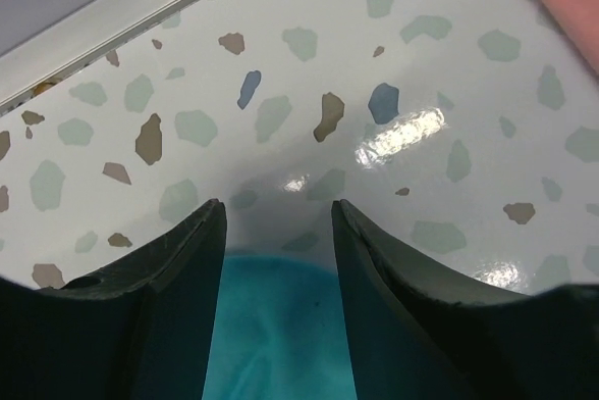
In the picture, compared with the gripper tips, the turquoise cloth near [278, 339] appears lower.
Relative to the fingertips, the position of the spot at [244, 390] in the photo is lower.
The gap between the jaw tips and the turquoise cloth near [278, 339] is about 54 millimeters.
